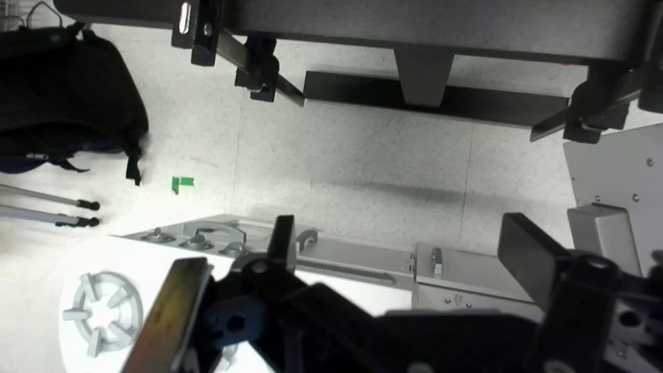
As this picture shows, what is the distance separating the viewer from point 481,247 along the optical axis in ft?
3.055

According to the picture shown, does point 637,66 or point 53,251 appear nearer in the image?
point 637,66

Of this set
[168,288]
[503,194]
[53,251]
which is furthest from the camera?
[53,251]

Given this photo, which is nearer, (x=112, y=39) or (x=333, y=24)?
(x=333, y=24)

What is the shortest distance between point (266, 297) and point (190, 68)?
1105 millimetres

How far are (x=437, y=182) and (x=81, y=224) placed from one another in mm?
1037

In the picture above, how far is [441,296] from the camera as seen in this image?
1.664 feet

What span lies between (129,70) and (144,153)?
252 millimetres

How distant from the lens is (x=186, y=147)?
1.080 m

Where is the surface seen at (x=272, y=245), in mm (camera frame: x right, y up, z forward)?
(-20, -20, 131)

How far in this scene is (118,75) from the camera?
107.2cm

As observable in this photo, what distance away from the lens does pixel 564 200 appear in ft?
2.911

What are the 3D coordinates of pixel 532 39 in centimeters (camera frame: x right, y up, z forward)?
(12.0, 8.8, 22.6)

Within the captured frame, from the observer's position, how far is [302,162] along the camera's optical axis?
1010mm

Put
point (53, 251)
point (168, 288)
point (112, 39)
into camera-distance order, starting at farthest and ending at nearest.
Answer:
1. point (53, 251)
2. point (112, 39)
3. point (168, 288)

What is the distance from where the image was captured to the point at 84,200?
115.7 cm

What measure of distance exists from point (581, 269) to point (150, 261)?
0.619 m

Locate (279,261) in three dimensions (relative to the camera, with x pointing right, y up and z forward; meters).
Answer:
(-0.016, -0.024, 0.120)

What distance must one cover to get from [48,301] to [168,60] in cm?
88.1

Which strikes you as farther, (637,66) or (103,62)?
(103,62)

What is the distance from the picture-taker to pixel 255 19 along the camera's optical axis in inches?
10.46

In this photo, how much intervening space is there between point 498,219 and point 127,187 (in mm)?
1038

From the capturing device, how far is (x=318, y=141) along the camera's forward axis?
1.000 metres
